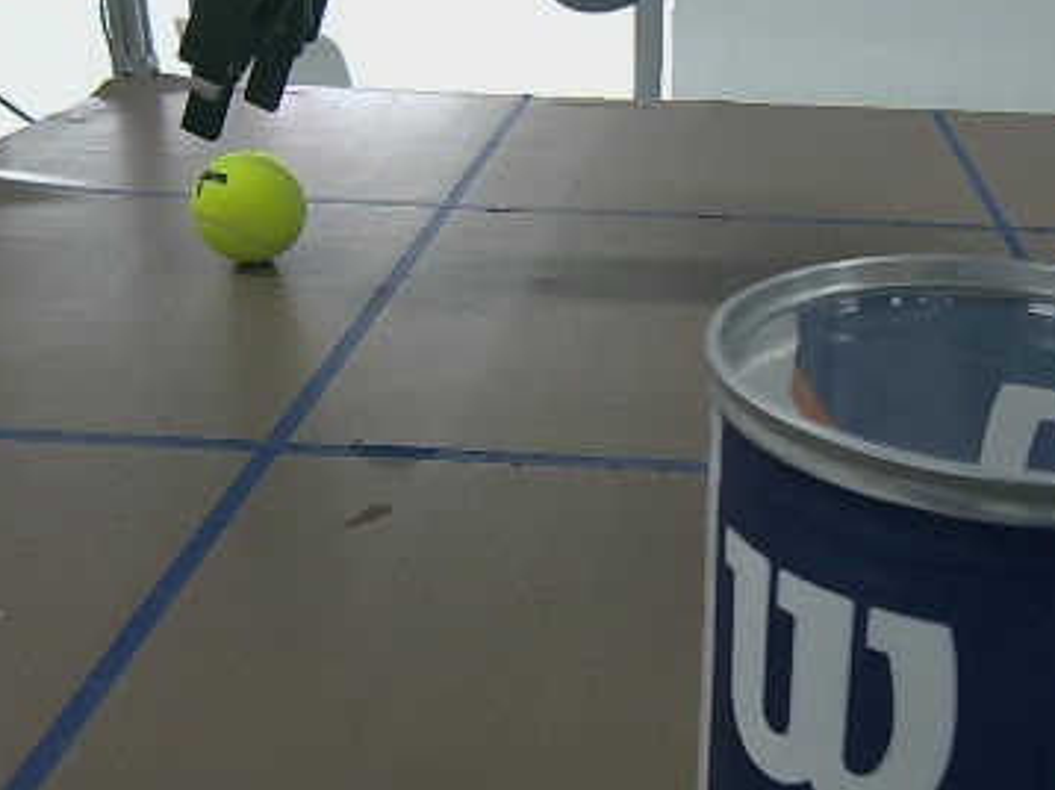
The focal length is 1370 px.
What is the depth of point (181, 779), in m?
0.41
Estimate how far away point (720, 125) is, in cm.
124.6
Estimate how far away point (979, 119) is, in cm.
130.9
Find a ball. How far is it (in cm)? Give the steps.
Position in the image: (246, 201)
Edges: (207, 166), (286, 245)
Span in the image = sqrt((286 - 207)**2 + (245 - 166)**2) = 112 px
Real span ~ 6.5 cm
Depth = focal length * real span / span in the image = 1370 * 6.5 / 112 = 79.5 cm
